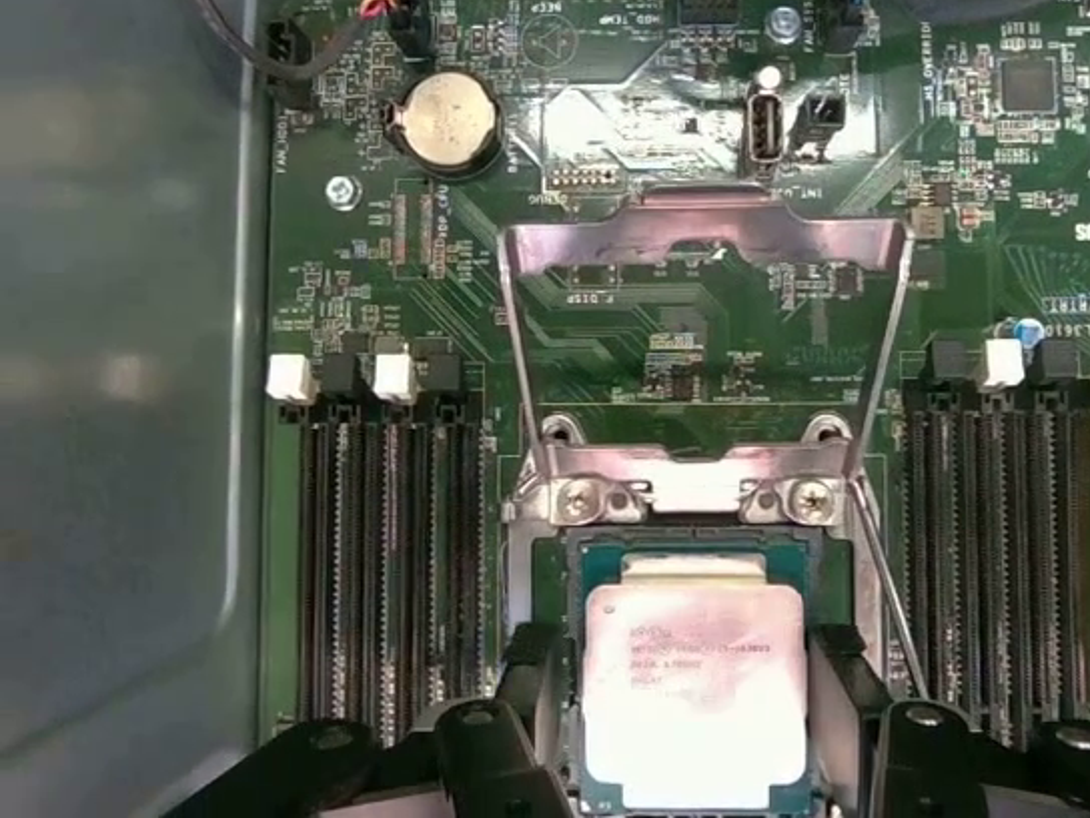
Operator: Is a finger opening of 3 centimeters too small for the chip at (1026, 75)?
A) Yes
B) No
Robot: B) No
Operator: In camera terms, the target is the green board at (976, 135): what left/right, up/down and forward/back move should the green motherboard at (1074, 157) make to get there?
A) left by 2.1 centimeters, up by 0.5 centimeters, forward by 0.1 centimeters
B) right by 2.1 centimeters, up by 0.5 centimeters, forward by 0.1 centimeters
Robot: A) left by 2.1 centimeters, up by 0.5 centimeters, forward by 0.1 centimeters
